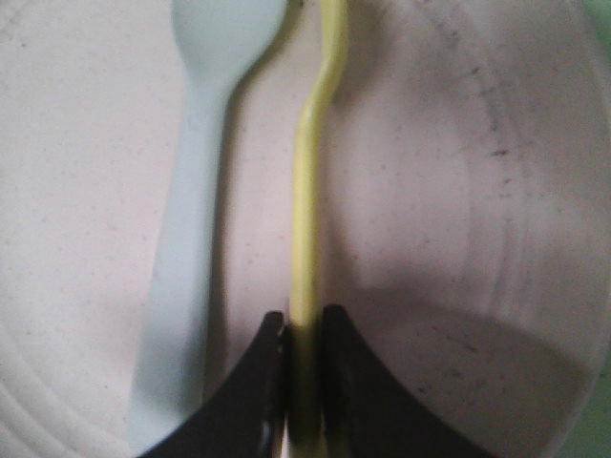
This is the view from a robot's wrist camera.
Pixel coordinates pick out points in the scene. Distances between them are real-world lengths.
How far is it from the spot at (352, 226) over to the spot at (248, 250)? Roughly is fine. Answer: 3 cm.
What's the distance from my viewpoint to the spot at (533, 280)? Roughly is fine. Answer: 12 cm.
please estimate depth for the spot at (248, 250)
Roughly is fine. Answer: 12 cm.
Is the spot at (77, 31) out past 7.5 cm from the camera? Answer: Yes.
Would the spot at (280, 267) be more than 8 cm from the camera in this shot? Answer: Yes.
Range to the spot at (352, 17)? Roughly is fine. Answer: 12 cm.
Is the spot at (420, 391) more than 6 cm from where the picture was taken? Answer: Yes.
